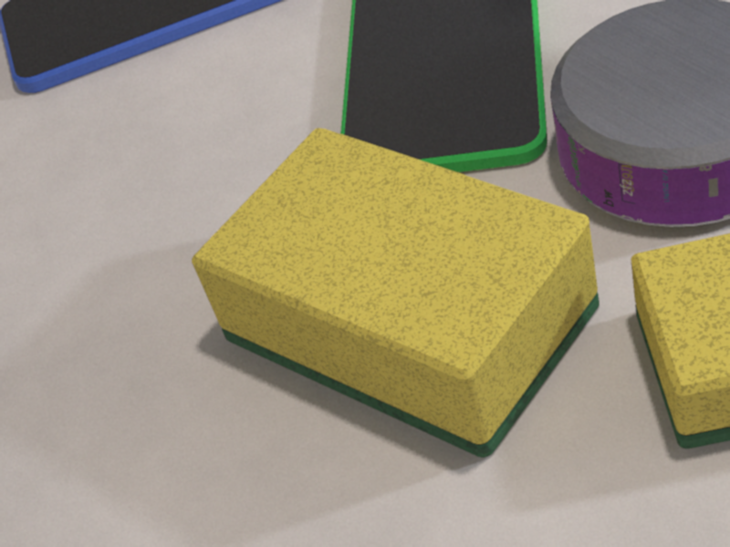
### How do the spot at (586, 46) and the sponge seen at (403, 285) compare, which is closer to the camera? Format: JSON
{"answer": "sponge seen at (403, 285)"}

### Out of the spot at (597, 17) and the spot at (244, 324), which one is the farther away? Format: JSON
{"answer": "spot at (597, 17)"}

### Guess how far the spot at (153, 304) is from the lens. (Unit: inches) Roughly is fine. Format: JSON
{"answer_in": 18}

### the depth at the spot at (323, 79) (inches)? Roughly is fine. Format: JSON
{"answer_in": 21}

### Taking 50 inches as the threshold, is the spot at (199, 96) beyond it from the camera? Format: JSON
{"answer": false}

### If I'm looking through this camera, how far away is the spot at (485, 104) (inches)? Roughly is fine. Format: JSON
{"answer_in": 19}

